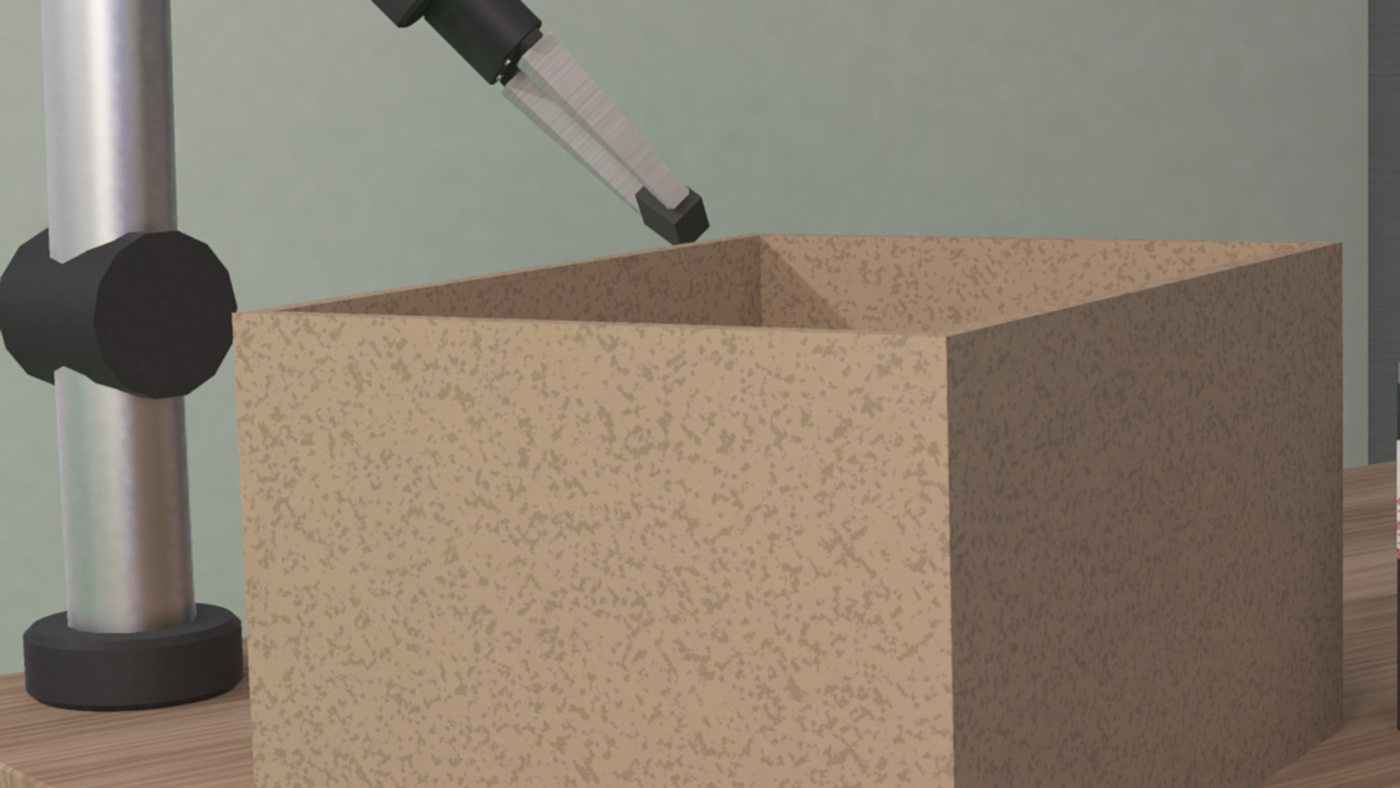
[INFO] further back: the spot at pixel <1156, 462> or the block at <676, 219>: The block at <676, 219>
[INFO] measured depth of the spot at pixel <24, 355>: 4.9 ft
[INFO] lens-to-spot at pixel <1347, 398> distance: 16.8 ft
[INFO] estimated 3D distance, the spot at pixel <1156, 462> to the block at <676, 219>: 2.0 ft
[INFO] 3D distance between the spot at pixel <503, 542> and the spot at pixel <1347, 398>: 13.8 ft
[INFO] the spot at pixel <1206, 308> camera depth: 3.9 ft
